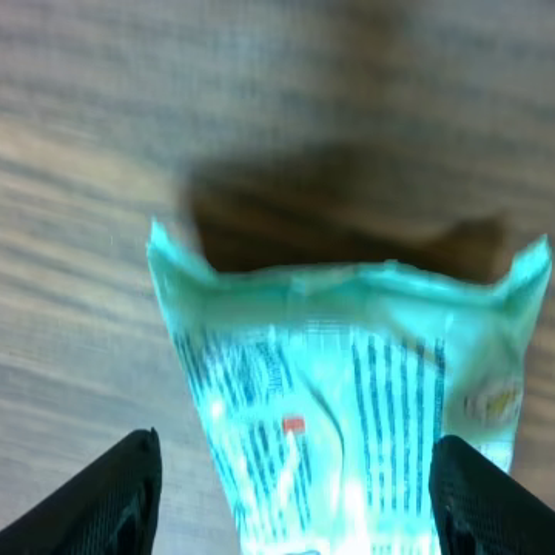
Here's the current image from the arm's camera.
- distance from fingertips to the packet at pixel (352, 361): 2.1 cm
